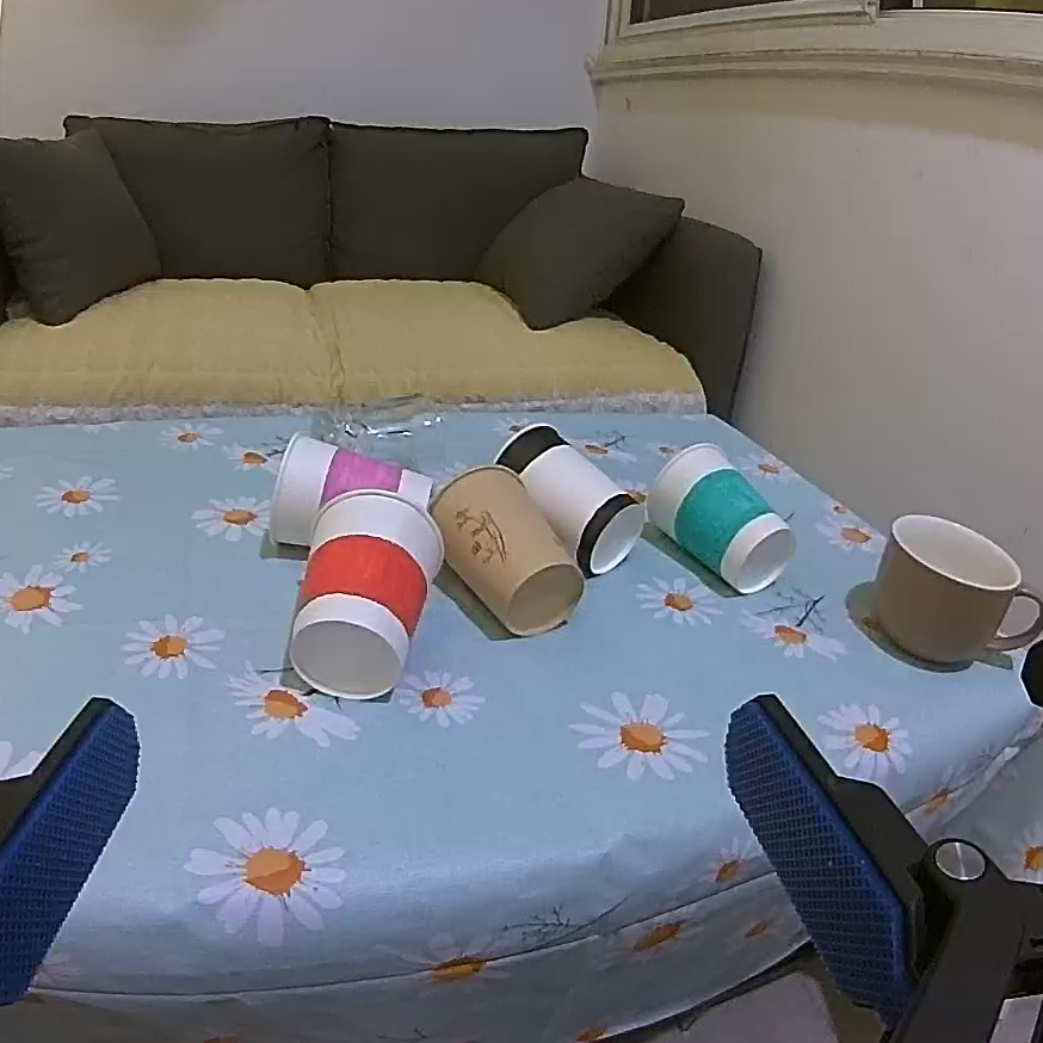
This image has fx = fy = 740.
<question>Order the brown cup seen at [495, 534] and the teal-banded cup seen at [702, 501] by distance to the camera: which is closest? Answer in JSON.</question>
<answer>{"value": "brown cup"}</answer>
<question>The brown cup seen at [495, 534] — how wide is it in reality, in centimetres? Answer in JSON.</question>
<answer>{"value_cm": 5.6}</answer>
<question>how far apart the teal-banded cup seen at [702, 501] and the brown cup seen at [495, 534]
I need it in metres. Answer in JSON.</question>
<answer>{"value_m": 0.157}</answer>
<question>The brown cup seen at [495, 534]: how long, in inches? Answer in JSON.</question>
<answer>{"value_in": 4.1}</answer>
